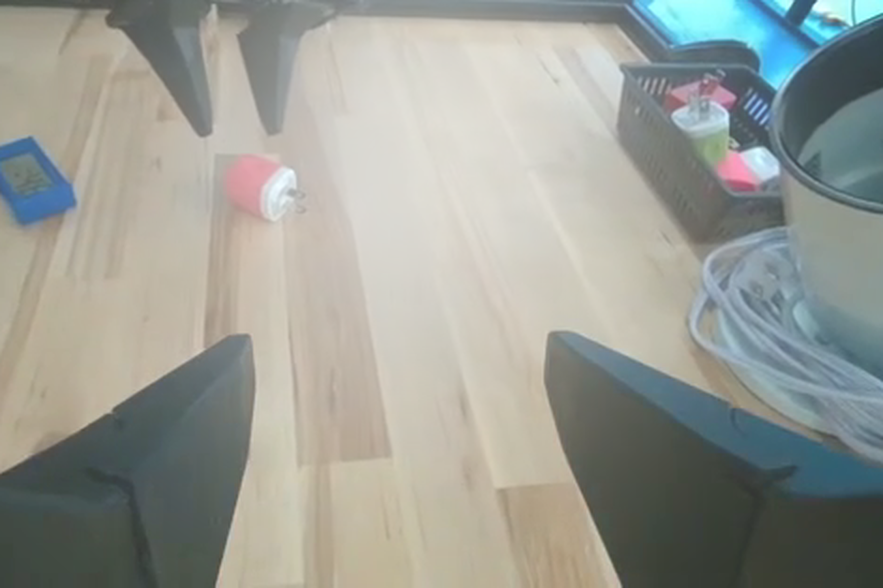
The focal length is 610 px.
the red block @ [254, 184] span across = 48 millimeters.
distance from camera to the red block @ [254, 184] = 363 millimeters.
